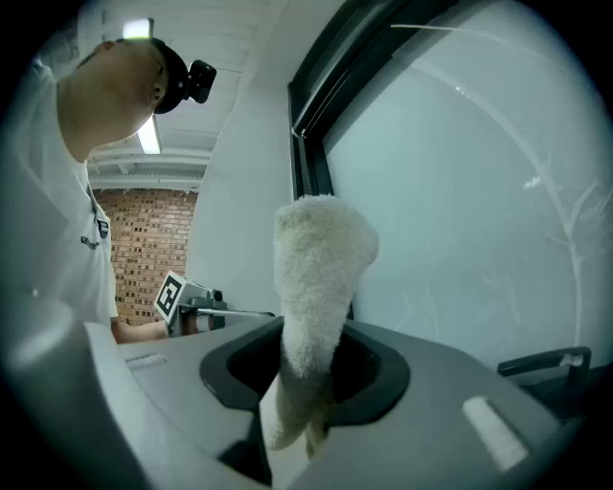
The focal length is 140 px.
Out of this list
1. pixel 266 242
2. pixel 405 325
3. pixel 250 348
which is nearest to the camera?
pixel 250 348

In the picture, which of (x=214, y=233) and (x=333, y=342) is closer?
(x=333, y=342)

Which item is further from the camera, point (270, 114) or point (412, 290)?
point (270, 114)

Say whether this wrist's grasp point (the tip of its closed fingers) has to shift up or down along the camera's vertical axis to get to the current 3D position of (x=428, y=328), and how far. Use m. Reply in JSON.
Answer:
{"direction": "down", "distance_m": 0.087}

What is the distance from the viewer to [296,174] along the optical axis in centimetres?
46.6

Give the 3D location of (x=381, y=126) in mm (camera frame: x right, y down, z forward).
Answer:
(181, -285, 274)

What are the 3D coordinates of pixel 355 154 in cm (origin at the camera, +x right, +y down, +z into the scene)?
(13.3, -24.6, 35.4)

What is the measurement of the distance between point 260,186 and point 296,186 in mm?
116

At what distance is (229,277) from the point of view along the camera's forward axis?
0.312 metres

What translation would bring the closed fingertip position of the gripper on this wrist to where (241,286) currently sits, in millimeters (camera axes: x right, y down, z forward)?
(-149, 50, 213)

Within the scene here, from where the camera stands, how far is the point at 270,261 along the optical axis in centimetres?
37.2

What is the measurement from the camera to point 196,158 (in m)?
1.532

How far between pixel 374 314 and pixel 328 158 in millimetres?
500

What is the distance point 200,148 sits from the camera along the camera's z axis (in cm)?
149.5

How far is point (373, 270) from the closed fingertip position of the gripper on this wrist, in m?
0.239

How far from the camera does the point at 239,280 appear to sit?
0.321 meters

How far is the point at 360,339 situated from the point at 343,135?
0.529 m

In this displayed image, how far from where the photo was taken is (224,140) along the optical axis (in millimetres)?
416

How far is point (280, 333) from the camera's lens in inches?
3.09

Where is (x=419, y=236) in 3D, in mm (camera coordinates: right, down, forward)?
(190, -11, 211)

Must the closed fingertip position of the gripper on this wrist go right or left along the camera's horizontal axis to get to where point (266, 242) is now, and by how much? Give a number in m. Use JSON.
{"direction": "left", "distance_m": 0.104}

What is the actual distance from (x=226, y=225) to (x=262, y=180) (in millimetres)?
195

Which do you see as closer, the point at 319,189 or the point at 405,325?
the point at 405,325

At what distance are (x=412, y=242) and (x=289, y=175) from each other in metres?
0.444

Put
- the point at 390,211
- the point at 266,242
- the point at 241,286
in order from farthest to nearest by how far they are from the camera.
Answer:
the point at 266,242
the point at 241,286
the point at 390,211

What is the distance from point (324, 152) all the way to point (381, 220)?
1.220ft

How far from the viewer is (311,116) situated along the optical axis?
1.336 feet
